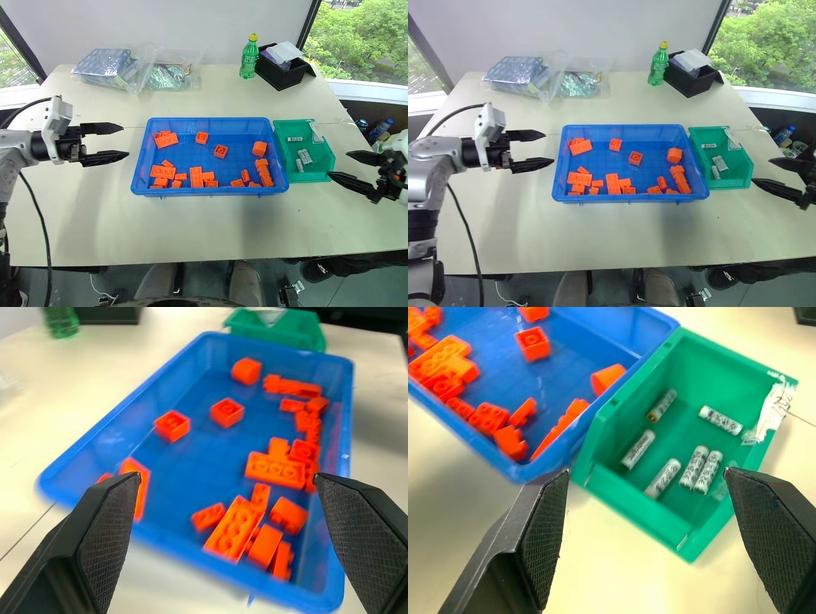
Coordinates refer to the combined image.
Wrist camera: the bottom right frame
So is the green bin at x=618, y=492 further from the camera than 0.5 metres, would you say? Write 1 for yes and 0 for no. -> 0
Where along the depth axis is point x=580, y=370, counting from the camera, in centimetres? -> ~31.3 centimetres
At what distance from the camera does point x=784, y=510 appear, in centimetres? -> ~6.6 centimetres
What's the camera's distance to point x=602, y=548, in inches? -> ~8.4 inches
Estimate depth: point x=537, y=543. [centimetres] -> ~6.7 centimetres
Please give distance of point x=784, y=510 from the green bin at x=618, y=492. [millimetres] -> ~156 millimetres
